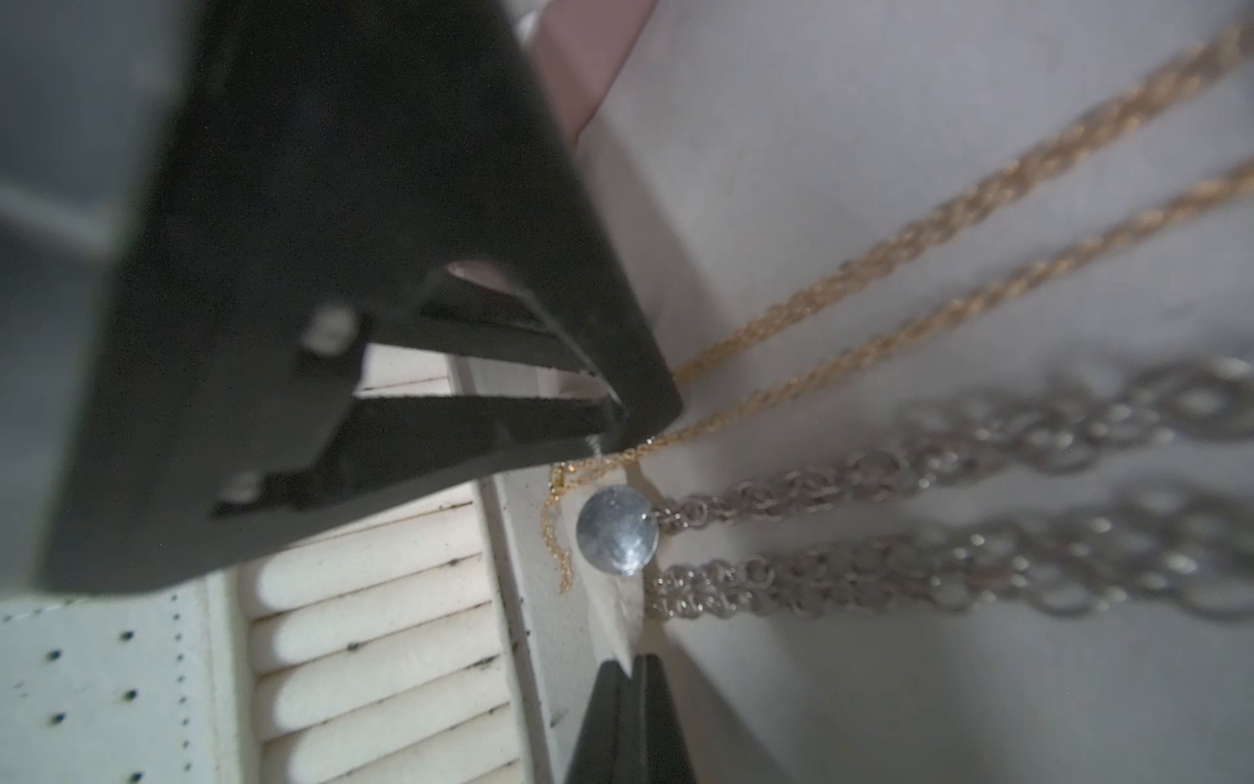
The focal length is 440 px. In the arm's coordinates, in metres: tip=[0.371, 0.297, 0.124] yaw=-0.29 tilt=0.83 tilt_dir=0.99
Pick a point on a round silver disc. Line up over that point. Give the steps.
Round silver disc: pixel (617, 532)
Going straight down, the gripper lands at: (598, 650)
Offset right in the picture ≈ -0.004 m
Offset up in the picture ≈ 0.026 m
Picture right, in the arm's axes = (cos(yaw), sin(yaw)) = (cos(-0.29), sin(-0.29)) = (0.958, -0.286)
Picture up, in the arm's axes = (-sin(yaw), cos(yaw)) = (0.286, 0.958)
Move = offset right · picture right + offset up · picture up = -0.004 · (0.958, -0.286) + 0.026 · (0.286, 0.958) = (0.004, 0.026) m
Target = tip + move = (0.371, 0.297) + (0.004, 0.026) = (0.375, 0.323) m
Length of the move = √(0.004² + 0.026²) = 0.026 m
Already lined up (within 0.02 m)? 0.026 ≥ 0.02, so no
